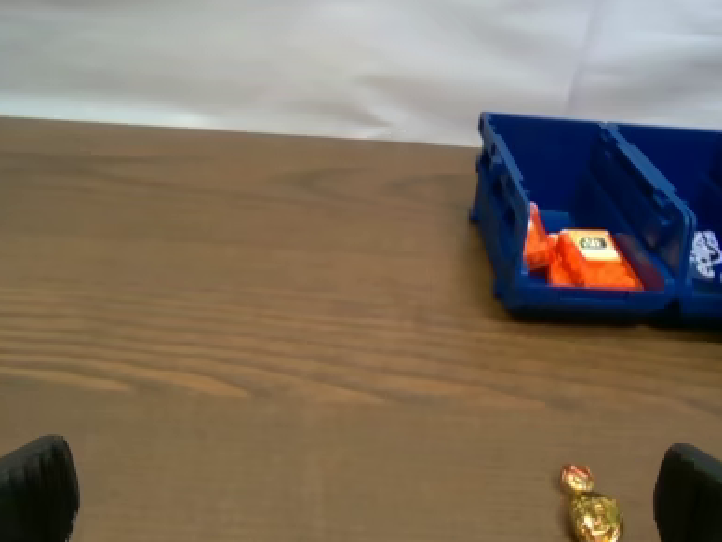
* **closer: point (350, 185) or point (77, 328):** point (77, 328)
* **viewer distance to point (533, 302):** 14.7 inches
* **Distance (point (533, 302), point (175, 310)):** 8.7 inches
